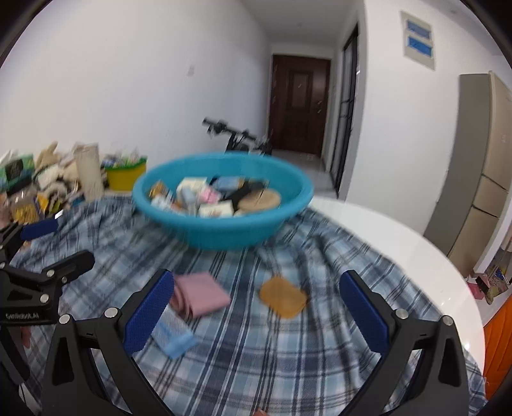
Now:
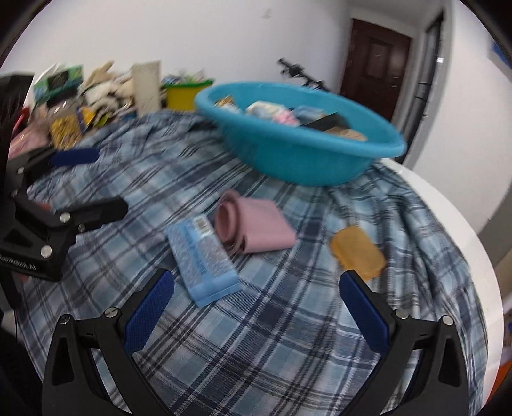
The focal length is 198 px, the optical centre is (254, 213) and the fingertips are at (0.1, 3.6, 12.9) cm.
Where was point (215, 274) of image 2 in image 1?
[178, 335]
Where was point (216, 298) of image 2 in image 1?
[183, 351]
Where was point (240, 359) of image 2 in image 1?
[212, 389]
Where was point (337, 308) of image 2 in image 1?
[272, 340]
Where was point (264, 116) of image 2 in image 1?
[190, 198]
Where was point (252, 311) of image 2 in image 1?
[211, 355]
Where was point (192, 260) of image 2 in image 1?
[160, 328]
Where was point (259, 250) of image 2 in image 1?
[204, 312]
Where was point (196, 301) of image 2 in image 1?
[170, 356]
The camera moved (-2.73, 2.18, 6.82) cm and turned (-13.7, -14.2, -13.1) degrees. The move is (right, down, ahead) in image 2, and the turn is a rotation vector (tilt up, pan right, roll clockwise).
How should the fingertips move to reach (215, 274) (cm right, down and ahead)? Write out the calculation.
In image 1: (178, 335)
Lens distortion: too large to triangulate
Estimated depth ≈ 14.4 cm
Right of the camera ≈ -3.0 cm
Down from the camera ≈ 4.6 cm
Offset = (right, down, depth) - fingertips = (-3.0, 4.6, 14.4) - (0.1, 3.6, 12.9) = (-3.1, 1.0, 1.5) cm
Would closing now pinch that exact spot? maybe
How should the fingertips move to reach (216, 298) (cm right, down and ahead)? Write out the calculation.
In image 1: (183, 351)
Lens distortion: too large to triangulate
Estimated depth ≈ 14.4 cm
Right of the camera ≈ -3.0 cm
Down from the camera ≈ 6.7 cm
Offset = (right, down, depth) - fingertips = (-3.0, 6.7, 14.4) - (0.1, 3.6, 12.9) = (-3.1, 3.1, 1.5) cm
Would closing now pinch that exact spot? no
